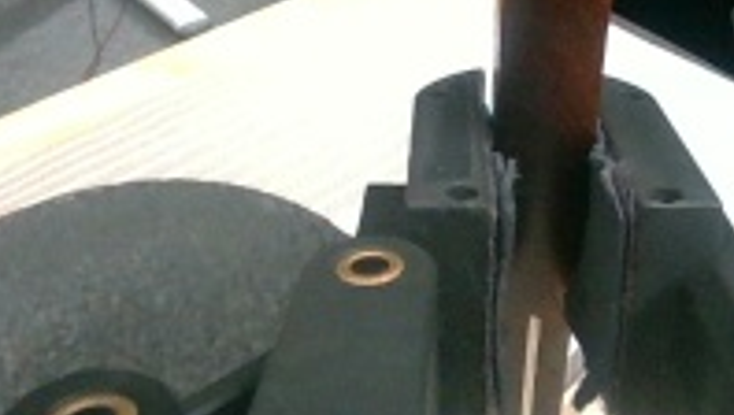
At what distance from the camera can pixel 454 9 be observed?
1.763 ft

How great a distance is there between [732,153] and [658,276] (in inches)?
15.78

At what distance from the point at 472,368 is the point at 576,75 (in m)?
0.032

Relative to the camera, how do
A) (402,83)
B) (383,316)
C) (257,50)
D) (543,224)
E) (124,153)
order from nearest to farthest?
(383,316) < (543,224) < (124,153) < (402,83) < (257,50)

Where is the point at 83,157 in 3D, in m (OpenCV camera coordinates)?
(-0.143, -0.027, 0.427)

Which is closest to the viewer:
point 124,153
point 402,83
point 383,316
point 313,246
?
point 383,316

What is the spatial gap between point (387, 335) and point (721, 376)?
0.103ft

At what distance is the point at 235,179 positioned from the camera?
0.410 m

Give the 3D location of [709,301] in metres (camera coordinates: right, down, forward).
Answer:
(0.030, 0.008, 0.070)

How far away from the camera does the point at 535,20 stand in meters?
0.080

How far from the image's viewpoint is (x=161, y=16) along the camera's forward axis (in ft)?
5.347

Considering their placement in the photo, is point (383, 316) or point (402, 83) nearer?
point (383, 316)

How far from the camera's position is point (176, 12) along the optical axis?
5.319 feet

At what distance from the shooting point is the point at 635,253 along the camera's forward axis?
0.250 feet

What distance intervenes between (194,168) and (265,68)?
9.4 centimetres

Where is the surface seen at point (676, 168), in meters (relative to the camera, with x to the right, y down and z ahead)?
(0.032, -0.004, 0.081)

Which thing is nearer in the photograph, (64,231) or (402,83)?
(64,231)

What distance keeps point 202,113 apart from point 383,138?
10.2 centimetres

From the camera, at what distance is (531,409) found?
4.11 inches

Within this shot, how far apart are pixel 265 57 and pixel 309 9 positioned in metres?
0.091

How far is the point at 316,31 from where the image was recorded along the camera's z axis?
54.8cm

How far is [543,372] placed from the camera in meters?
0.101

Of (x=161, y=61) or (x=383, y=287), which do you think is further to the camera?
(x=161, y=61)
